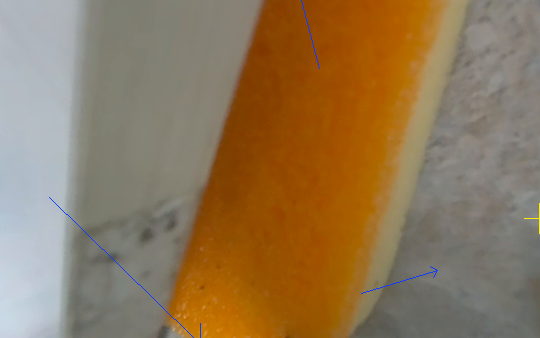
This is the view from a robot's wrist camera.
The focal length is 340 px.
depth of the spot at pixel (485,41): 2.4 inches
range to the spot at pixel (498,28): 2.3 inches
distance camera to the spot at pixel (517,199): 2.5 inches
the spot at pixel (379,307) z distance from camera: 3.6 inches
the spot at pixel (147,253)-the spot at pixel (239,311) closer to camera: the spot at pixel (147,253)
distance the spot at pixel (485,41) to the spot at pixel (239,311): 3.4 inches
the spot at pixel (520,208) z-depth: 2.5 inches
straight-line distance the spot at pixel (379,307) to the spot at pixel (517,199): 1.8 inches
